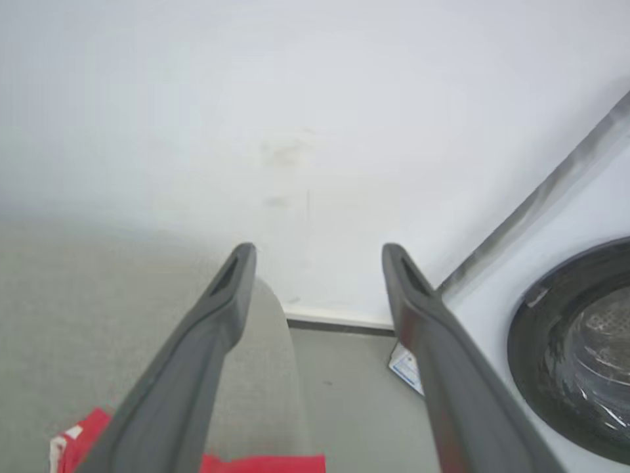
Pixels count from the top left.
Along the viewing direction, how far away is the spot at pixel (11, 246)? Answer in millimetres.
332 millimeters
Which is farther away in this picture, the spot at pixel (9, 186) or the spot at pixel (289, 305)?
The spot at pixel (289, 305)
What distance separates the spot at pixel (175, 389) from the spot at pixel (289, 305)? Answer in millimetres.
681 millimeters
Is the spot at pixel (175, 389) or the spot at pixel (12, 272) the nearer one?
The spot at pixel (175, 389)
